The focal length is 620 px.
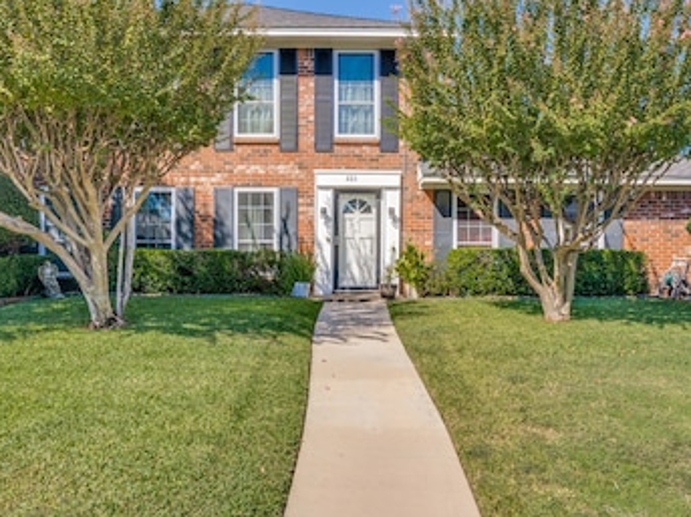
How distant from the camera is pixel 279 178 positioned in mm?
12918

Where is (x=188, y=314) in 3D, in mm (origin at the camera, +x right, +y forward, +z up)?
(-2314, 9170, -833)

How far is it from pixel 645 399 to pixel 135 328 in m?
5.99

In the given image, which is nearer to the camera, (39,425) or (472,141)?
(39,425)

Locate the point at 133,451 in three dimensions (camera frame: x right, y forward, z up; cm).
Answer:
(-137, 405, -126)

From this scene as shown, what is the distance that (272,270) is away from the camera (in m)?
12.4

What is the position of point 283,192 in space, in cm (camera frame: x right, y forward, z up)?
(-129, 1289, 139)

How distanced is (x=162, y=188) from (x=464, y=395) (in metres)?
9.36

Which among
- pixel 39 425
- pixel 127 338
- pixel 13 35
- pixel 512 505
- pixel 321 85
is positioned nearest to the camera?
pixel 512 505

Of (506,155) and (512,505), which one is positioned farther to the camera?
(506,155)

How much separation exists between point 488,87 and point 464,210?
539 centimetres

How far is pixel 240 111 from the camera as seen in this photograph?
42.2ft

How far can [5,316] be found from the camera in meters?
8.87

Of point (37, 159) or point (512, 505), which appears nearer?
point (512, 505)

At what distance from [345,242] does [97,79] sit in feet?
24.0

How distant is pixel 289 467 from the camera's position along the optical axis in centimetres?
406

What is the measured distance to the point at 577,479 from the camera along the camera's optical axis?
3.76 m

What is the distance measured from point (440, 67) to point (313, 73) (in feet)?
16.9

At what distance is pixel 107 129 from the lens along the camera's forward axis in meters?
7.50

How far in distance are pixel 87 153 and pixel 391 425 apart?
202 inches

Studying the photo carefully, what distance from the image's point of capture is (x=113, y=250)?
12.5 metres

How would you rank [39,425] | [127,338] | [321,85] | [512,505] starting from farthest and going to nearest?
[321,85]
[127,338]
[39,425]
[512,505]

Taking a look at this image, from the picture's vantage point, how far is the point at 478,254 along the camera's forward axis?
12.3 m
